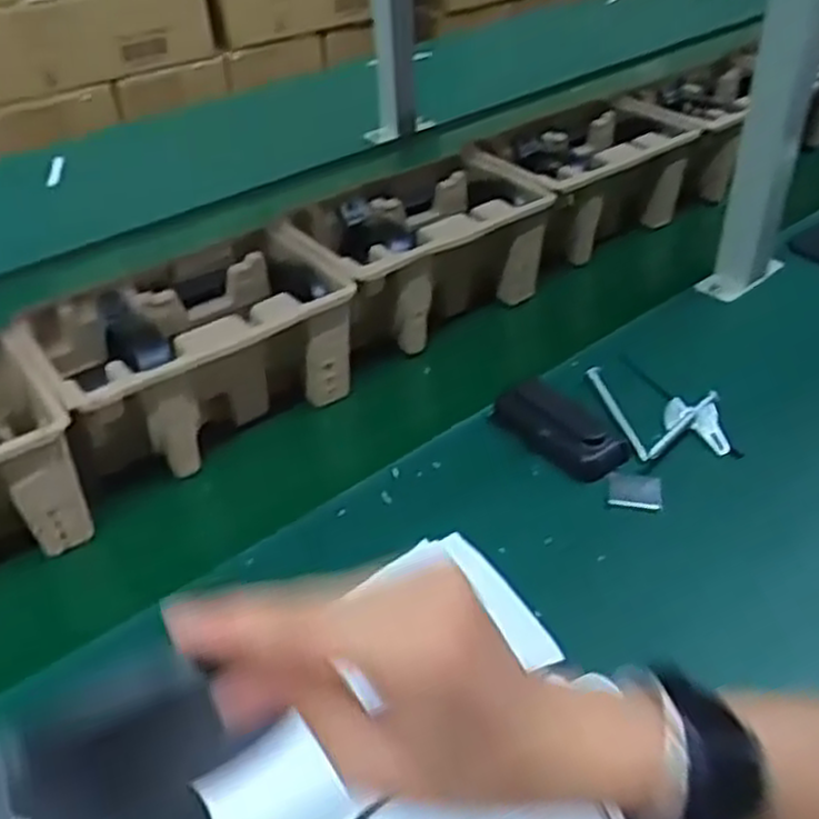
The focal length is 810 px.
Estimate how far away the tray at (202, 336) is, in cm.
64.5
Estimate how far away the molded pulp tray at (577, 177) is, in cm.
88.7
